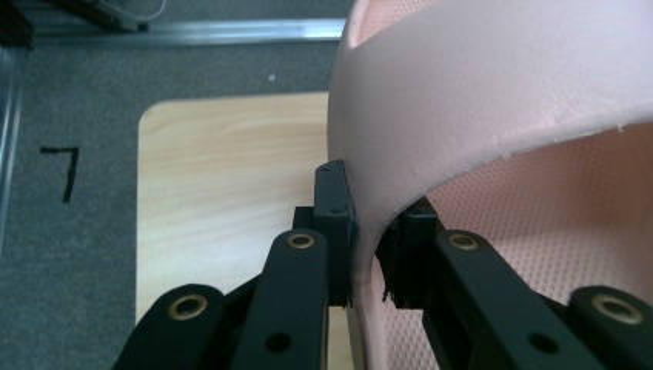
camera to the spot at [601, 48] distance pls
Tell me briefly.
Answer:
About 6.4 cm from the camera.
Compare the depth of the spot at [425, 139] and the spot at [241, 147]. Which is farther? Tell me briefly.
Answer:
The spot at [241, 147], it's more distant.
Depth of the spot at [156, 184] from the viewer? Tell me briefly.
Answer:
Depth: 29.6 cm.
depth check: the spot at [475, 74] vs the spot at [66, 347], which is farther
Tell me briefly.
Answer:
The spot at [66, 347] sits farther back.
